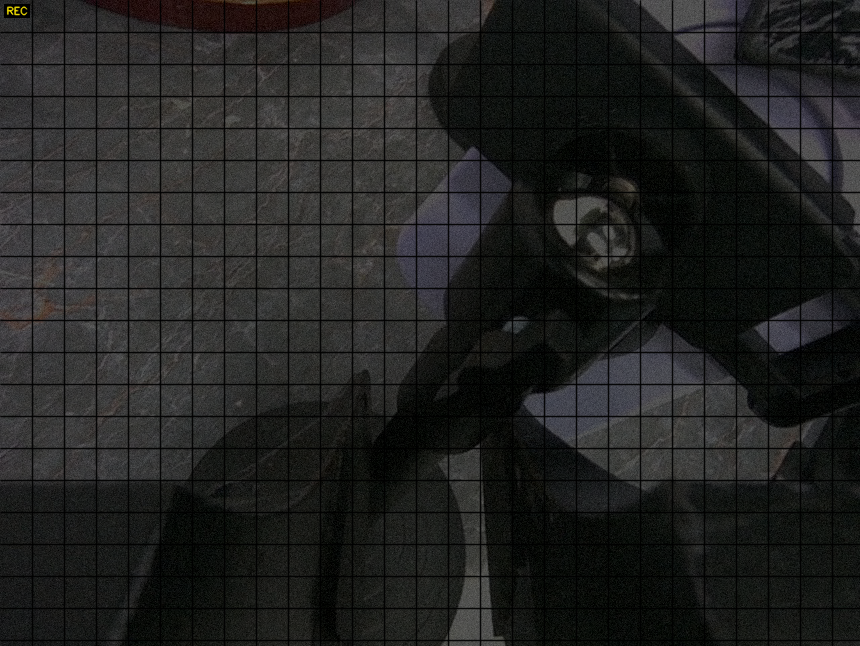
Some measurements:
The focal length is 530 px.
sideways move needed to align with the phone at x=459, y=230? 0.7 centimeters right.
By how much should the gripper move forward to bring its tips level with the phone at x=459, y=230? 2.0 centimeters.
